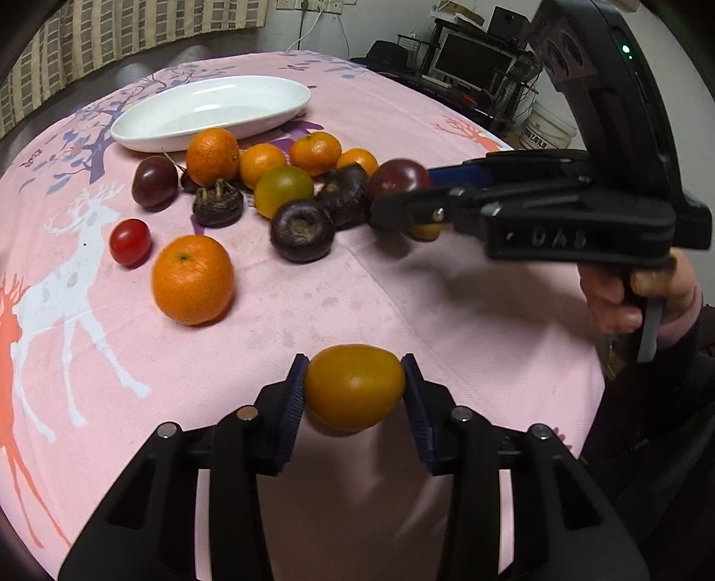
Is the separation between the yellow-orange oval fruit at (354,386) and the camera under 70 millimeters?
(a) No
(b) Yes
a
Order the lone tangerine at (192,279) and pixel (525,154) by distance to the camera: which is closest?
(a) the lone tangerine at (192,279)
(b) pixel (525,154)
a
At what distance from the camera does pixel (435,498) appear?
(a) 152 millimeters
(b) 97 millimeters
b
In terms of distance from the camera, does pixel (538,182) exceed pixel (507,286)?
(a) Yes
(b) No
b
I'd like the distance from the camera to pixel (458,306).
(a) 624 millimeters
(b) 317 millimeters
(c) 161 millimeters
c
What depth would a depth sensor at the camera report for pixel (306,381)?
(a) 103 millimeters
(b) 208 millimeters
a
